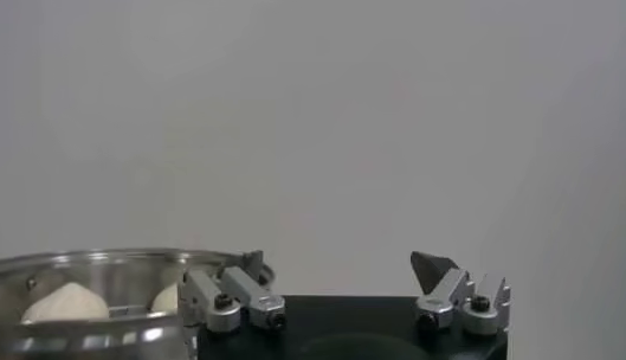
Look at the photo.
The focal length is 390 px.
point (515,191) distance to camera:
57.8 centimetres
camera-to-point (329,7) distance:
63.1 centimetres
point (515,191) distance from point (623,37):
26.8 centimetres
